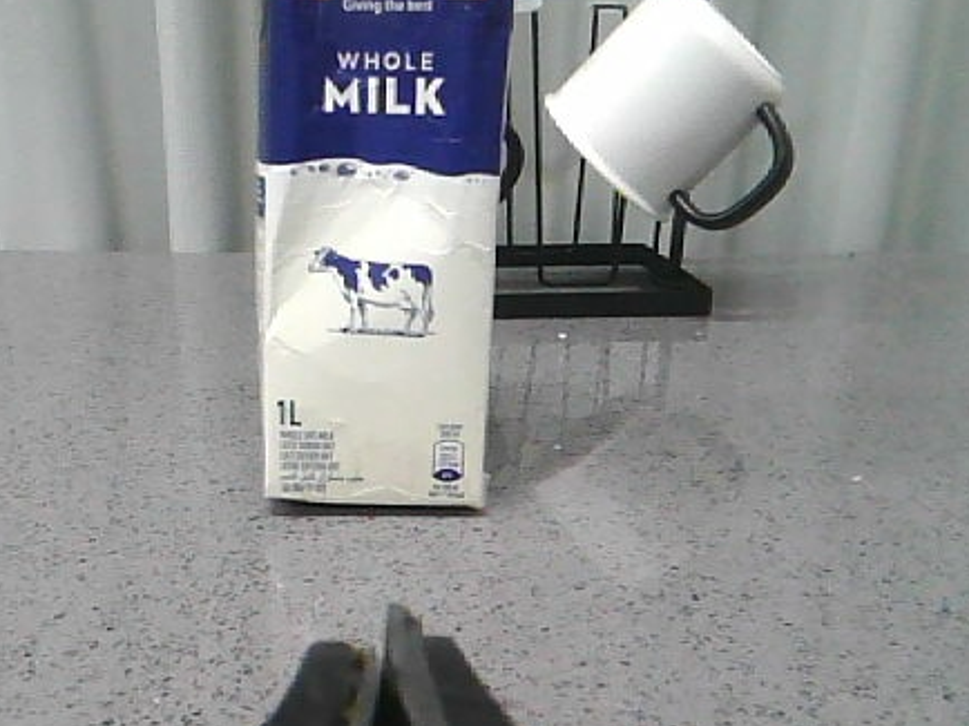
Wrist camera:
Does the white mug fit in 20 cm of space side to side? yes
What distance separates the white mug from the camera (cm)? 52.2 cm
